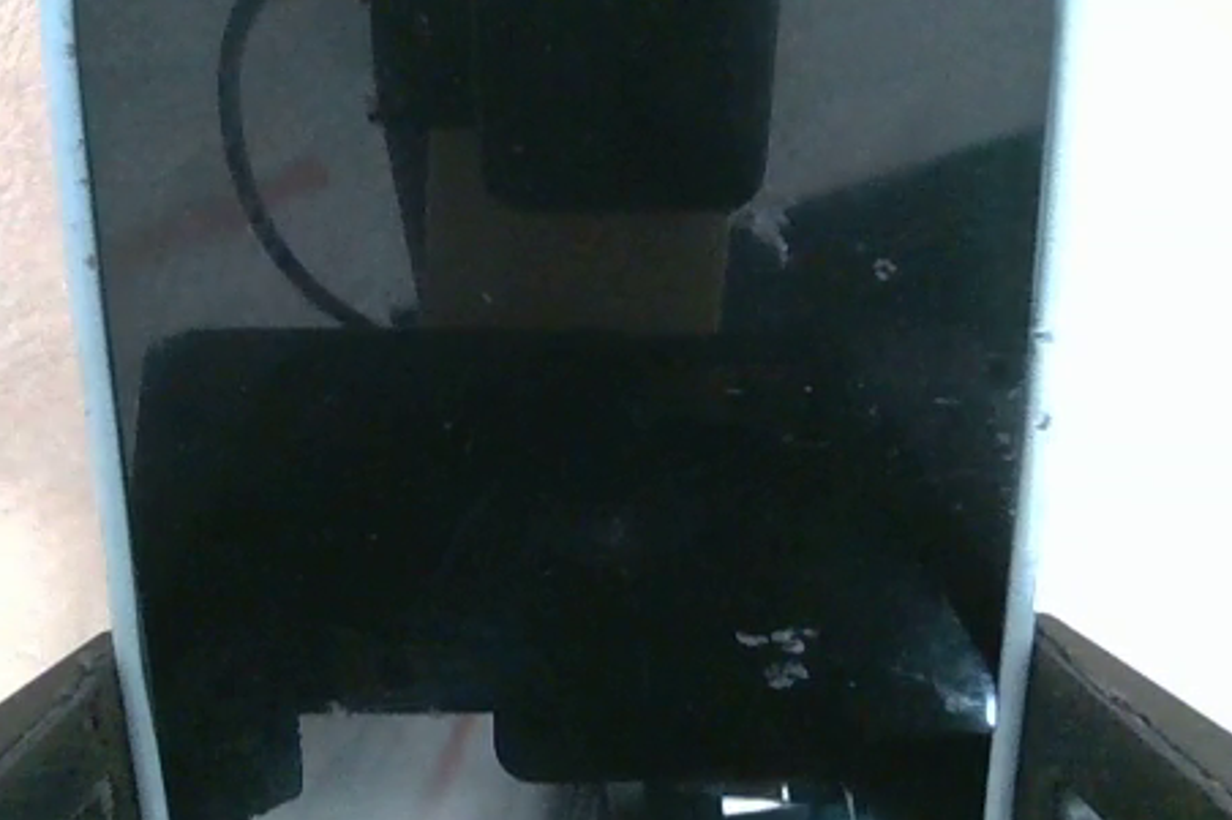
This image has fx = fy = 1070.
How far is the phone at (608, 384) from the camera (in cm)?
8.1
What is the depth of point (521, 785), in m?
0.087
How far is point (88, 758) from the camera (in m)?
0.081
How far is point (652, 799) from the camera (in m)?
0.087
